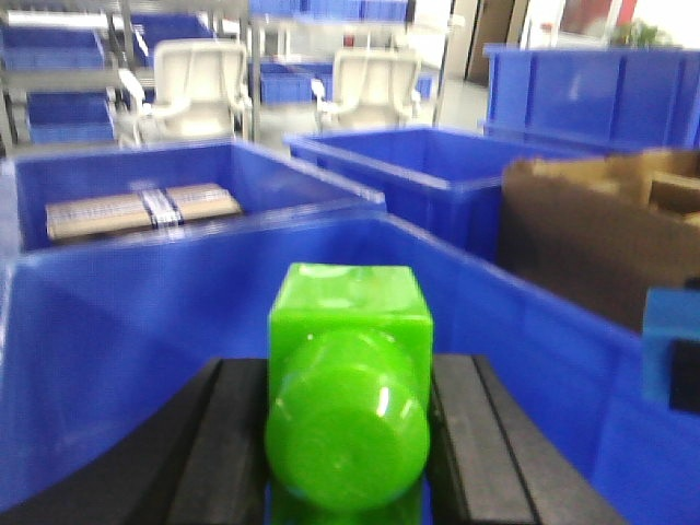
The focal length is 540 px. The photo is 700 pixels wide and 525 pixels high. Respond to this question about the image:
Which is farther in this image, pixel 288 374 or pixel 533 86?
pixel 533 86

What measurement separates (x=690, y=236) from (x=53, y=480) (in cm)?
51.8

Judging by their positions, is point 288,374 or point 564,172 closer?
point 288,374

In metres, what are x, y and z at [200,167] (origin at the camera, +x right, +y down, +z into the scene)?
(-0.210, -0.111, 0.843)

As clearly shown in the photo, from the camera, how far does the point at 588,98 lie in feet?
3.098

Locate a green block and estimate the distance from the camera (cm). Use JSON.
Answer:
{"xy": [350, 312], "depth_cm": 9.9}

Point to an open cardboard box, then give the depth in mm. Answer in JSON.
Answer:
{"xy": [597, 230], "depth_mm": 499}

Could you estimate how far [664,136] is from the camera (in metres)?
0.842

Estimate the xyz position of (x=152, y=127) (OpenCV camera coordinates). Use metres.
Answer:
(-0.676, -0.413, 2.006)

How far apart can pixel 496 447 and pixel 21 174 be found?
0.795 m

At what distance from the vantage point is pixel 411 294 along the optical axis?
10.8 cm

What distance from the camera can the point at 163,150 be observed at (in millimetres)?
814

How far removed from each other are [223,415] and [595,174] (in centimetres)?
67.4

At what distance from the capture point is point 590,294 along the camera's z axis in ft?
1.691

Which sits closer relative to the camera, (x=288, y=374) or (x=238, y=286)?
(x=288, y=374)

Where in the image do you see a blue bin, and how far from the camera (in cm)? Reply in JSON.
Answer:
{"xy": [121, 329], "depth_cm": 42.4}

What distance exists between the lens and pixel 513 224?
0.606 metres

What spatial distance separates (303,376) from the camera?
0.295 feet

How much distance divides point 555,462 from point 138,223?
0.675 meters

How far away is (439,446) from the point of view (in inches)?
3.46
